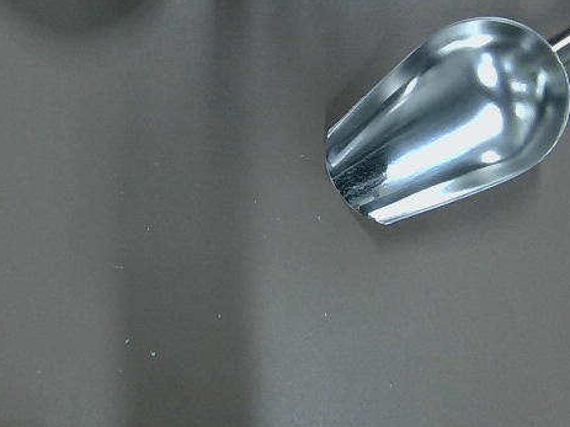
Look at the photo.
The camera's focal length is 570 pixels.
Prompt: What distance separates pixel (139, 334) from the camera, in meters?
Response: 0.384 meters

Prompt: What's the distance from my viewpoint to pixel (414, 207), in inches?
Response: 14.2 inches

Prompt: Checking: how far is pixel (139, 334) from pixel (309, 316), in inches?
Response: 4.5 inches

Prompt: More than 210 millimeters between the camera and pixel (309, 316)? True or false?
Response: true

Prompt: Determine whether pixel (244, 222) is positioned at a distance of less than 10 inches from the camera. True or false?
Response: false

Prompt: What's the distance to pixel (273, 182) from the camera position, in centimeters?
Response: 38.2 centimeters

